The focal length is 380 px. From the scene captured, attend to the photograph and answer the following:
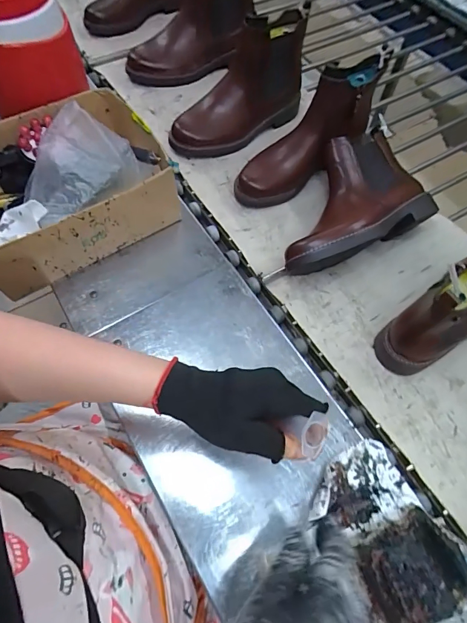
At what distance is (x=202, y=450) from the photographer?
451mm

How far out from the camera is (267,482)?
16.86 inches

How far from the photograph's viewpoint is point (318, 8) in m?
0.87

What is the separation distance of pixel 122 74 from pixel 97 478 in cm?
75.7

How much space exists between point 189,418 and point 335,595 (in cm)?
15.6

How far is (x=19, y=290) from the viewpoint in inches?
19.65

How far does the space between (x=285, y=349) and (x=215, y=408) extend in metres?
0.21

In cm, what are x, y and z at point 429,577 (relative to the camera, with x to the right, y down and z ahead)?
(16.9, 23.0, 33.2)

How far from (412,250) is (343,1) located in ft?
2.27

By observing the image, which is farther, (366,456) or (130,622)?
(366,456)

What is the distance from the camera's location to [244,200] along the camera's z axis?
625 millimetres

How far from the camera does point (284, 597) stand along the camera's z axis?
0.875 feet

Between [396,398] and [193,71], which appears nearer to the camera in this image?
[396,398]

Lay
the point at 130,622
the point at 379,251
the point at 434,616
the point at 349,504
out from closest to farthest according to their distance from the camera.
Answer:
the point at 130,622, the point at 434,616, the point at 349,504, the point at 379,251

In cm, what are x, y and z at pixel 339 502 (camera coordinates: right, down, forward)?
(11.4, 20.7, 41.5)

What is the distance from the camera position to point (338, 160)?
0.58 metres

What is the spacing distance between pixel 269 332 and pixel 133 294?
19.1 cm

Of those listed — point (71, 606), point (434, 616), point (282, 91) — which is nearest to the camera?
point (71, 606)

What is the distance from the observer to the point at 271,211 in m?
0.63

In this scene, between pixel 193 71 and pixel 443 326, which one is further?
pixel 193 71

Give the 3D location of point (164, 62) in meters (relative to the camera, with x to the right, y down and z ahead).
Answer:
(-0.131, -0.475, 0.734)

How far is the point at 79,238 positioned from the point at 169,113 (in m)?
0.41

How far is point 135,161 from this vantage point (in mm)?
507
